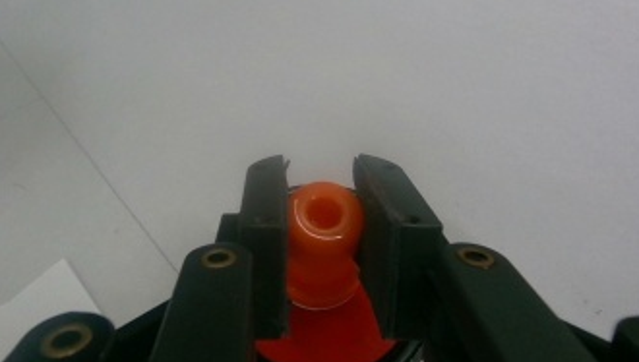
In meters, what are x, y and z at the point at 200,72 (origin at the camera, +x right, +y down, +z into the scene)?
(-0.059, -0.054, 0.202)

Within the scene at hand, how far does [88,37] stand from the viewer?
21.9cm

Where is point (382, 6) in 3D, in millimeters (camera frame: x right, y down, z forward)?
(35, -99, 239)

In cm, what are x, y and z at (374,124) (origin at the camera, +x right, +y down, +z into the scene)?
(2.3, -2.4, 18.2)

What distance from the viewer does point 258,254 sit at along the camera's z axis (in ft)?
0.247

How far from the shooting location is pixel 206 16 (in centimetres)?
23.2

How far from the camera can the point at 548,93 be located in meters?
0.196

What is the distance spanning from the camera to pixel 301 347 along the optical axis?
0.113 meters

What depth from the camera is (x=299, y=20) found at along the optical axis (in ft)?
0.757

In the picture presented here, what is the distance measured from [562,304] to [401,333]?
0.082 meters

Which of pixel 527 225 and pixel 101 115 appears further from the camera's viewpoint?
pixel 101 115

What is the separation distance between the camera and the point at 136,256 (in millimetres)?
141

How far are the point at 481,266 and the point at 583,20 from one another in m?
0.222

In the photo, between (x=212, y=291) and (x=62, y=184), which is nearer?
(x=212, y=291)

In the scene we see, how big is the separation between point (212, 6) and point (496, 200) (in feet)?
0.609

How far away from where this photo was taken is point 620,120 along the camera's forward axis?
0.186 metres

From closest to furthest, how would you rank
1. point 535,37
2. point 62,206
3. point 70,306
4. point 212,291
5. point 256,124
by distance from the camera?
point 212,291 → point 70,306 → point 62,206 → point 256,124 → point 535,37

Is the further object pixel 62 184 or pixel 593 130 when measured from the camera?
pixel 593 130

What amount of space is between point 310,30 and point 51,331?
0.200m

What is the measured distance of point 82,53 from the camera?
0.694ft

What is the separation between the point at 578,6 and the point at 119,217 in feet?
0.849

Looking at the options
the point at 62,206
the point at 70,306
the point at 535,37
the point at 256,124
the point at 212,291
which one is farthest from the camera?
the point at 535,37

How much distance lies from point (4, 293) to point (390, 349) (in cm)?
12.5
